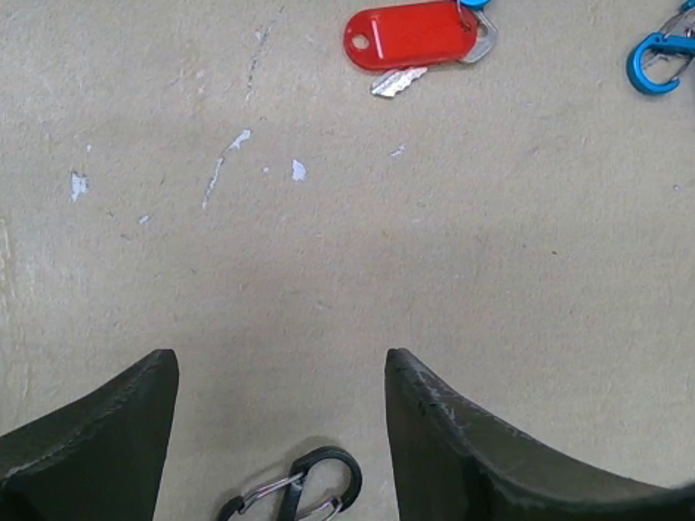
After img = np.fliplr(img), which side of the blue clip seen at x=667, y=42 is the red key tag seen at x=431, y=31 on, right or left?
Options: left | right
right
Would a rightward swipe starting at the red key tag seen at x=431, y=31, as seen by the camera, head toward the blue clip seen at x=667, y=42?
Options: no | yes
yes
